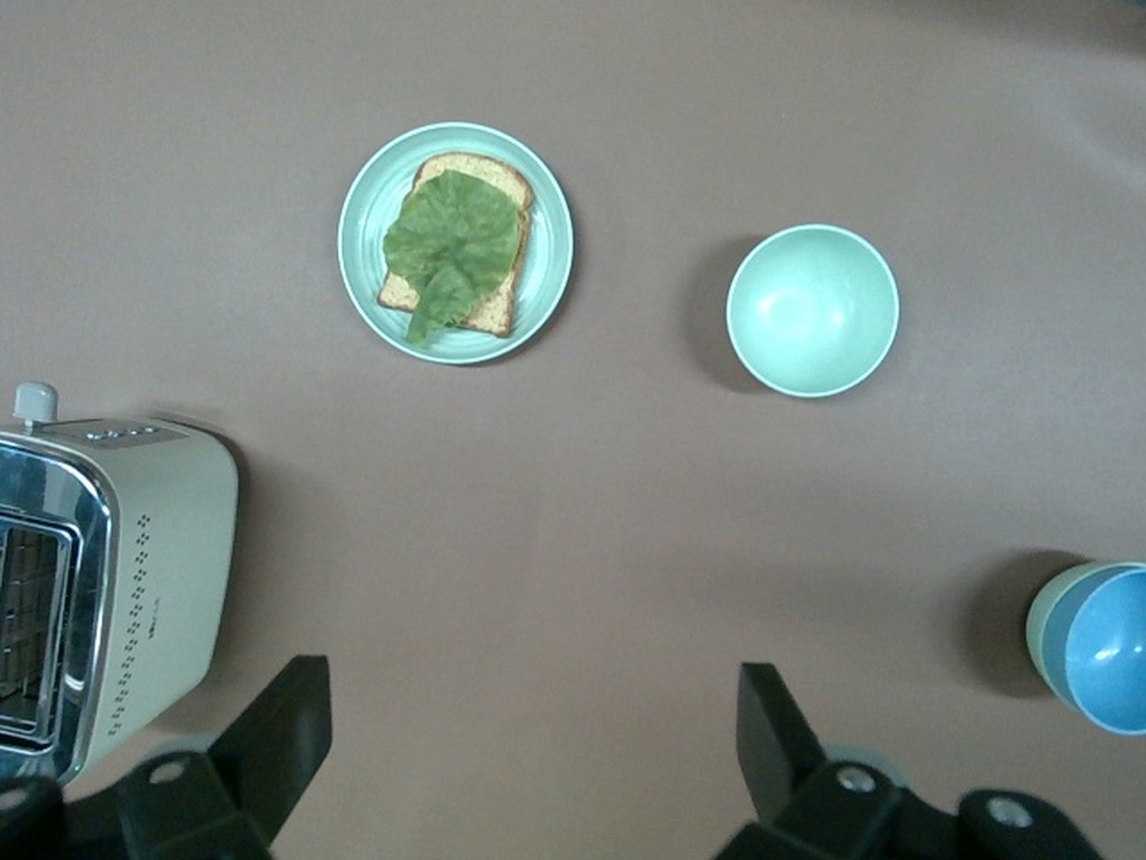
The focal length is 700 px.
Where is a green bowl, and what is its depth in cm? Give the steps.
Pixel: (813, 300)
Edges: (751, 372), (874, 249)
Span in pixels = sqrt((874 - 751)^2 + (372 - 249)^2) = 174 px
Real span ≈ 13.4 cm
Distance = focal length * real span / span in pixels = 700 * 13.4 / 174 = 53.9 cm
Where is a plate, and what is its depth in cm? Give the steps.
Pixel: (380, 189)
Edges: (455, 122), (455, 362)
Span in pixels = 362 - 122 = 240 px
Real span ≈ 20.1 cm
Distance = focal length * real span / span in pixels = 700 * 20.1 / 240 = 58.6 cm
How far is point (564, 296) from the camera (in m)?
0.607
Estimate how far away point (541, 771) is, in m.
0.644
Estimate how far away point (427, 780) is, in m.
0.650
